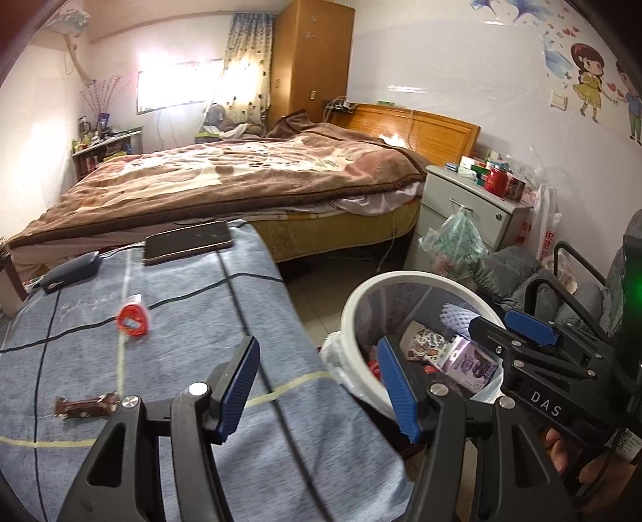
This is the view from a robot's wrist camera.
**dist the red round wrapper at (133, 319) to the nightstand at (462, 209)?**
925 millimetres

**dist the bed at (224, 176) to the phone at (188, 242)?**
637 millimetres

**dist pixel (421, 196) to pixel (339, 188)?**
390 millimetres

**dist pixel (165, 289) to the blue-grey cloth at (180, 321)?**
66 millimetres

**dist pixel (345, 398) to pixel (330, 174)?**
853 millimetres

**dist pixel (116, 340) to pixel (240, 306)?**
166 millimetres

